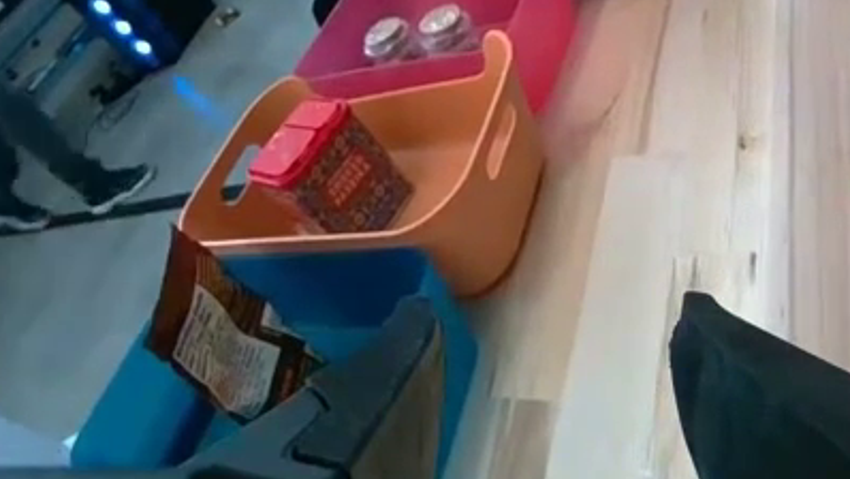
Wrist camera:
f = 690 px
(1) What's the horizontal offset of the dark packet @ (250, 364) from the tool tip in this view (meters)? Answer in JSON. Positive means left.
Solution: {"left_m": 0.127}
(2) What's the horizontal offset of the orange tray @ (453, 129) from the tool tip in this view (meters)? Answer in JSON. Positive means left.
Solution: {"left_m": 0.036}
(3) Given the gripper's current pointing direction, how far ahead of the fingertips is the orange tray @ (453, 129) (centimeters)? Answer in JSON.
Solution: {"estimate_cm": 35.3}
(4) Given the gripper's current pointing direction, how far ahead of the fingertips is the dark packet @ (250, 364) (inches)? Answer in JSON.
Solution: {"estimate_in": 7.6}
